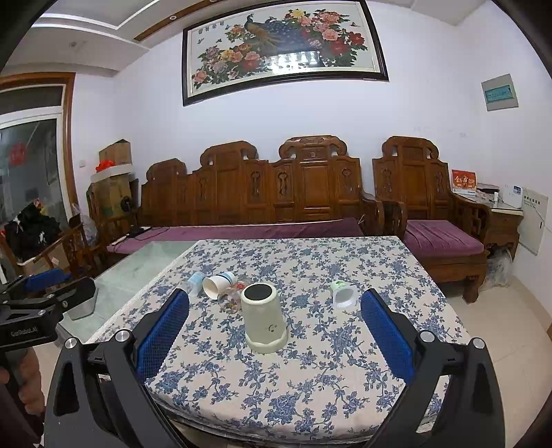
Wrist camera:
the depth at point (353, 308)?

Around 49.4 cm.

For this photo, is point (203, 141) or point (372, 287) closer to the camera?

Point (372, 287).

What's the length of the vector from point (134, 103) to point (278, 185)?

Around 198.7 cm.

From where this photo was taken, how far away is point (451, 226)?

Around 113.2 cm.

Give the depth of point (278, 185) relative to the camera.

Around 162.0 cm.

